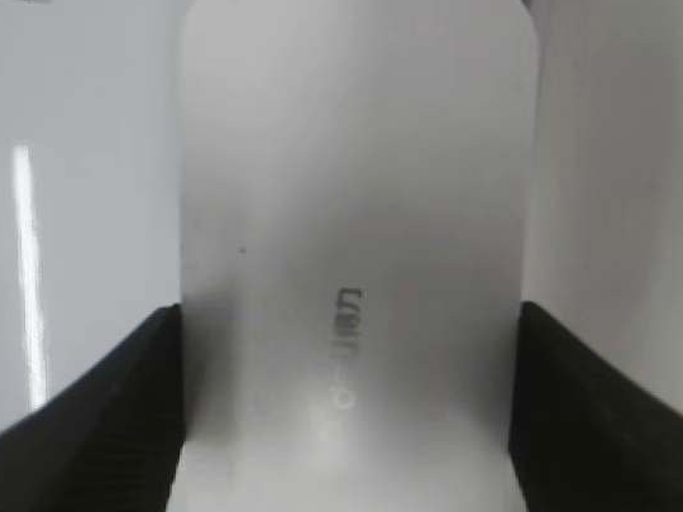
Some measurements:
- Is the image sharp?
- No, it's quite blurry.
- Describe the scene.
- A pale grey, rounded-corner object fills the middle of the view, with small dark markings on its face. Dark gripper-like parts show at the lower left and lower right. Behind it are plain pale surfaces, with a bright streak of light on the left.
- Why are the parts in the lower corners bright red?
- They aren't red; they're dark, nearly black.
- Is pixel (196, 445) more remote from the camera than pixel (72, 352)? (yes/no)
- No
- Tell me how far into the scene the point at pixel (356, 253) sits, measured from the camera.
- 11.3cm
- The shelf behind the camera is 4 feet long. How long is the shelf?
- 4 feet.
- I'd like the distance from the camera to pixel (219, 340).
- 11.7cm
